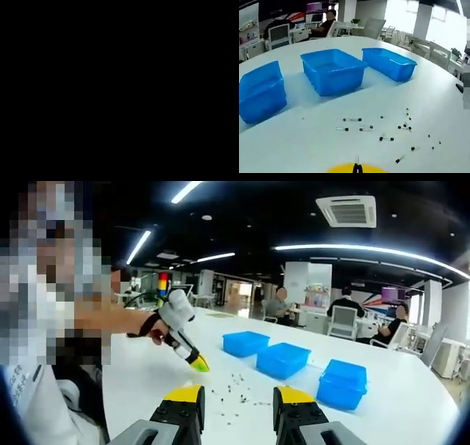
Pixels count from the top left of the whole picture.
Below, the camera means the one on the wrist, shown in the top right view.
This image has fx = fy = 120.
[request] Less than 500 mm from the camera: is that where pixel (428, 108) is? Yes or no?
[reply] yes
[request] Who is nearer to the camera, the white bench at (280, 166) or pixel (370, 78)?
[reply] white bench at (280, 166)
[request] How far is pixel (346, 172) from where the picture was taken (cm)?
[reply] 7.5
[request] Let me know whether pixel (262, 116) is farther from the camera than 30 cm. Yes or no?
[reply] no
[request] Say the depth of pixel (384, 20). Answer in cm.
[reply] 125.8
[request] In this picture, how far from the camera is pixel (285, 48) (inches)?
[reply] 26.1
